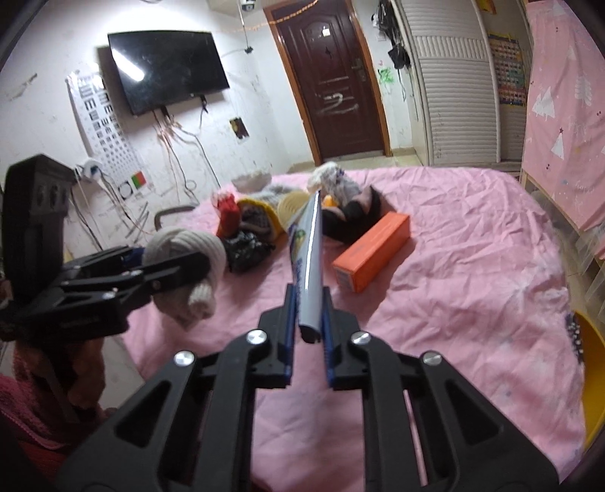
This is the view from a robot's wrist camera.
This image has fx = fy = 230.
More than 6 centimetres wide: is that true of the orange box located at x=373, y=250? nope
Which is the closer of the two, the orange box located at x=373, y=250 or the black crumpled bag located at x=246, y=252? orange box
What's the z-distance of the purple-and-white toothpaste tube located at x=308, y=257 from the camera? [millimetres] 118
